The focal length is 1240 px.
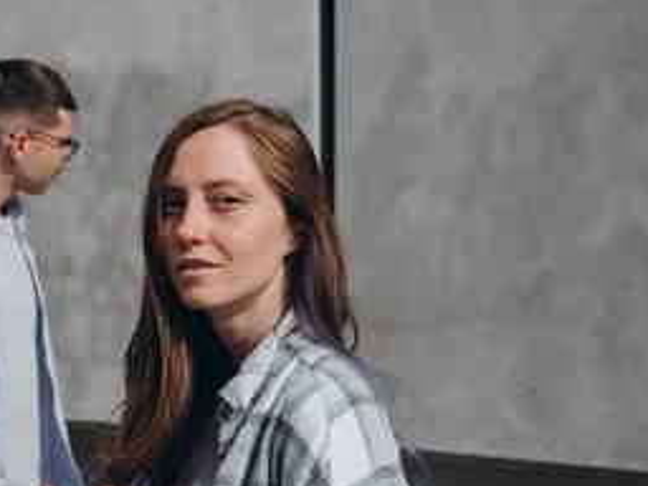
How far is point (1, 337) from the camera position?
330 cm

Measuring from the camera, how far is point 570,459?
405cm

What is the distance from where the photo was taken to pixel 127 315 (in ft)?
14.4

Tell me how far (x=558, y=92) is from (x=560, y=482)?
1.31 metres

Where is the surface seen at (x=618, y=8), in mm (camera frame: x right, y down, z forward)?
(879, -706, 3853)

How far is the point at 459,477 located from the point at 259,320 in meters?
2.61

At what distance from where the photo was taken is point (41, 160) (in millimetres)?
3336

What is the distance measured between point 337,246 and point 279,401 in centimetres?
31

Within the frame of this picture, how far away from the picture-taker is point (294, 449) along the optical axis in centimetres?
168

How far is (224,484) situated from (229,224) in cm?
38

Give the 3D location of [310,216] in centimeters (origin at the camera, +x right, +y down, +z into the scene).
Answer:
(-2, -4, 191)

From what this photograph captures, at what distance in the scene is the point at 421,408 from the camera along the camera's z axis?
4.13 meters

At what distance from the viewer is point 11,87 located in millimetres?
3299

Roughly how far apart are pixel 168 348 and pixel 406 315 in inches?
86.3

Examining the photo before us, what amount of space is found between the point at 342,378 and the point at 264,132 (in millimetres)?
392

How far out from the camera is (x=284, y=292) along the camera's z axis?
193cm

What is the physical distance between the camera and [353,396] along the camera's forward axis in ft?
5.69

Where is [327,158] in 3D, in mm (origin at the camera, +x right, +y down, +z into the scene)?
(10, -287, 4219)
